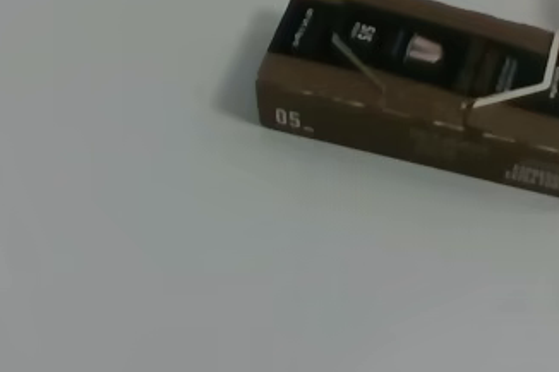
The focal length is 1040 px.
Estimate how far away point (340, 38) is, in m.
0.47
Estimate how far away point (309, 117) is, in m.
0.47
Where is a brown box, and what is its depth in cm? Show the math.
Pixel: (379, 71)
Endpoints: (417, 162), (453, 8)
Size in the image = sqrt((453 - 417)^2 + (162 - 8)^2) = 158 px
Actual size: about 7.4 cm
Depth = focal length * actual size / size in the image = 1040 * 7.4 / 158 = 48.7 cm
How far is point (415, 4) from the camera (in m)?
0.48
